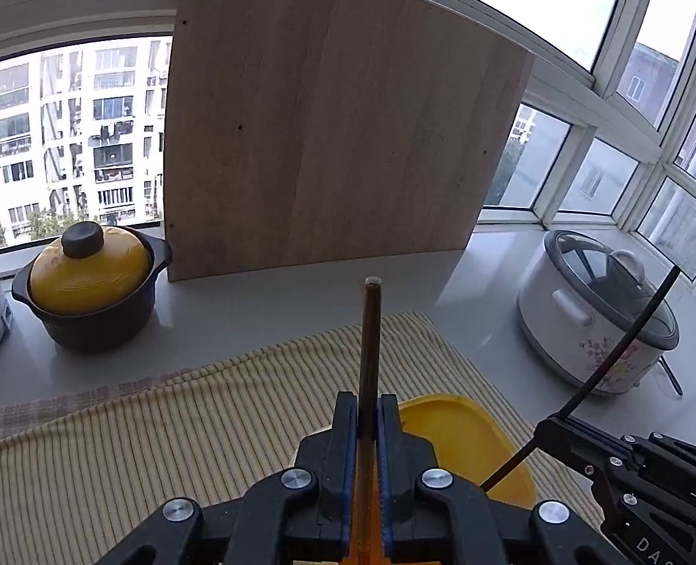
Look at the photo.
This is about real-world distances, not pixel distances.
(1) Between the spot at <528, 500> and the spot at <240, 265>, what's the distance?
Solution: 17.3 in
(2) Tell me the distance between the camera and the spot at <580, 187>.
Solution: 40.5 in
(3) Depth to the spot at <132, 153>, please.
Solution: 16.8 in
